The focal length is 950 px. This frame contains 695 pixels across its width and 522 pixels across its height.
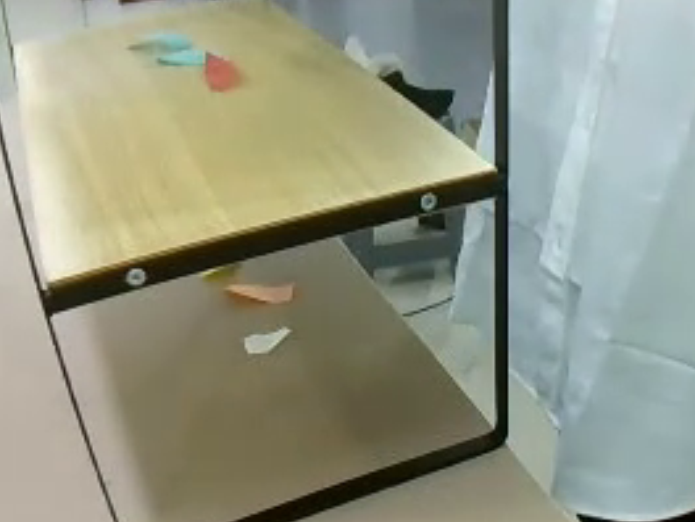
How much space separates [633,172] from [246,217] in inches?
11.88

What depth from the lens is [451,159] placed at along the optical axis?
44.8cm

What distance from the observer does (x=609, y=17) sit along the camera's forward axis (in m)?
0.589

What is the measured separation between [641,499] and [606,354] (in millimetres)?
125

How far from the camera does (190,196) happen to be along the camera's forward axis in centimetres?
43.4

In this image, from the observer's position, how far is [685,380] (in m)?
0.625

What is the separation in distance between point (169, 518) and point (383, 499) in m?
0.114

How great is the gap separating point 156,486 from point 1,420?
0.431ft

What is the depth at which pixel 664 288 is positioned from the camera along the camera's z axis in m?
0.610

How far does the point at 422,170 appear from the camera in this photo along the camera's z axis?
43.8 cm

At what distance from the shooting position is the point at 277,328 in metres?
0.638

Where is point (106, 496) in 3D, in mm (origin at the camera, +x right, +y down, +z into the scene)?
(-133, 123, 491)

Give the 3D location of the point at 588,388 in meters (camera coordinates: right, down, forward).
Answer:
(0.176, 0.093, 0.674)

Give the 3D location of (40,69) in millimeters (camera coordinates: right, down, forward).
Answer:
(-219, -136, 643)

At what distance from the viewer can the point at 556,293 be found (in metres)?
0.696

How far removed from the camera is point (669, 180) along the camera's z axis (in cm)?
57.8

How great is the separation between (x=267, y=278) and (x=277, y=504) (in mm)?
236
